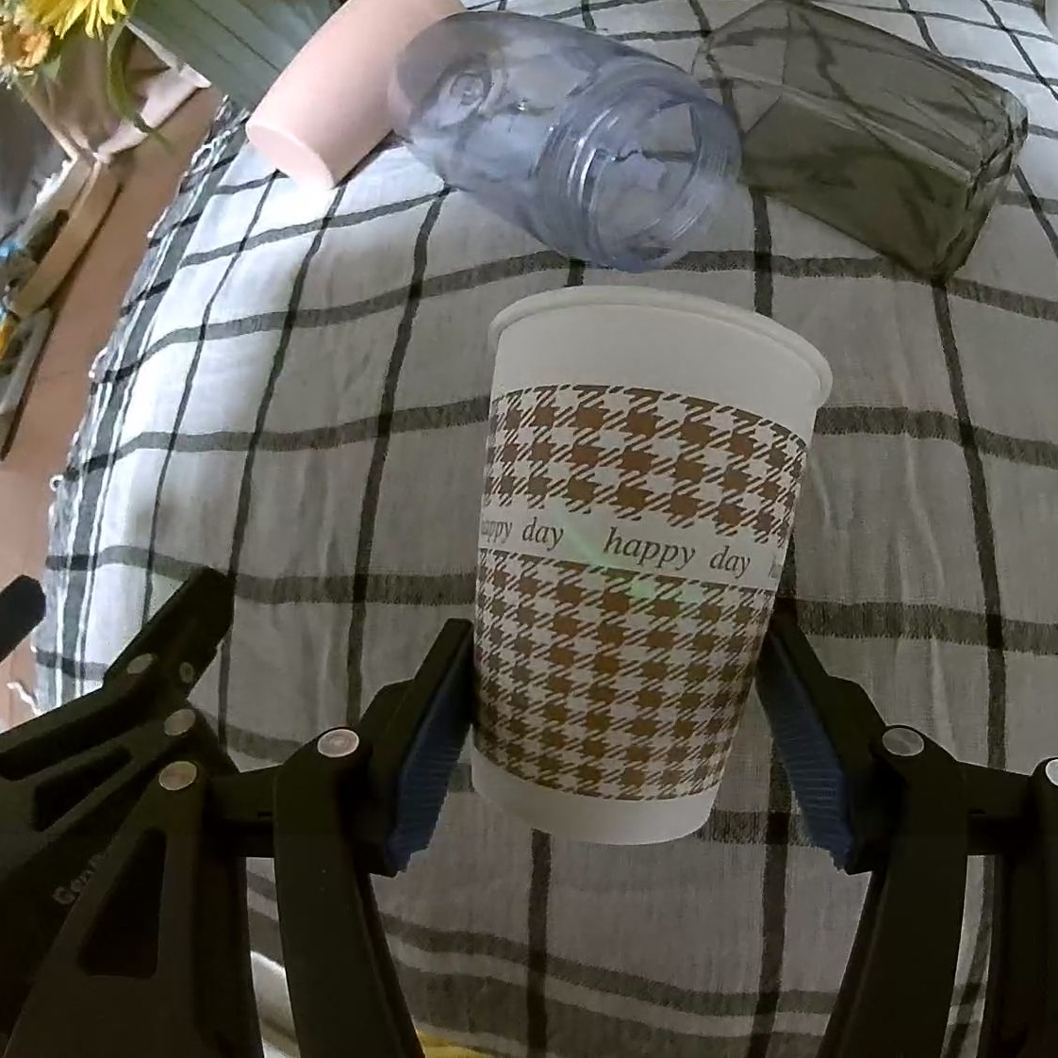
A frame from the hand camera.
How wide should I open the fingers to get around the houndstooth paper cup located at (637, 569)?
5.3 centimeters

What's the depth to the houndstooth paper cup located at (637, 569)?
8.7 centimeters

